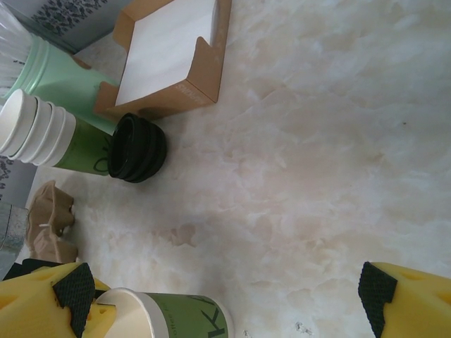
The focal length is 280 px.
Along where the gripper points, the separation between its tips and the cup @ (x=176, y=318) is 66 mm.
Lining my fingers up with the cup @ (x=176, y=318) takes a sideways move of 36 mm left.
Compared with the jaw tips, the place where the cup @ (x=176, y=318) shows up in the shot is lower.
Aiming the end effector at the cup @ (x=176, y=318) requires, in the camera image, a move down.
